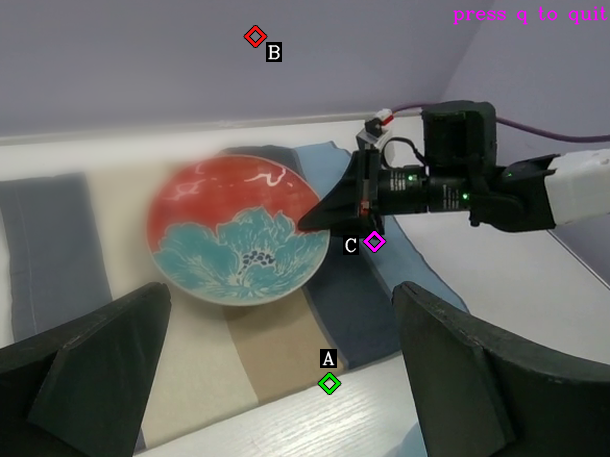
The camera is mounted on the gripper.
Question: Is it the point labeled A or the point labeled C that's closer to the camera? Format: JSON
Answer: {"answer": "point labeled A"}

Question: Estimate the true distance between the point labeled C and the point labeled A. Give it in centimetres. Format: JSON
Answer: {"answer_cm": 24.6}

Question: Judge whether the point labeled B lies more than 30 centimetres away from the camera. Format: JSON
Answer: {"answer": true}

